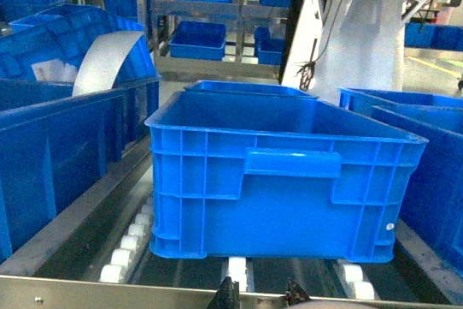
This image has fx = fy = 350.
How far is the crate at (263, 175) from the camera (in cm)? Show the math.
Real span ≈ 29.7 cm
Endpoints: (153, 173), (407, 179)
Span in pixels = √((407 − 153)² + (179 − 173)²) = 254 px
Distance = focal length × real span ÷ span in pixels = 350 × 29.7 ÷ 254 = 40.9 cm
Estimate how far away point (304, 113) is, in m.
0.787
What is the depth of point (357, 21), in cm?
117.8
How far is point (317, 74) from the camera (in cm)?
123.5
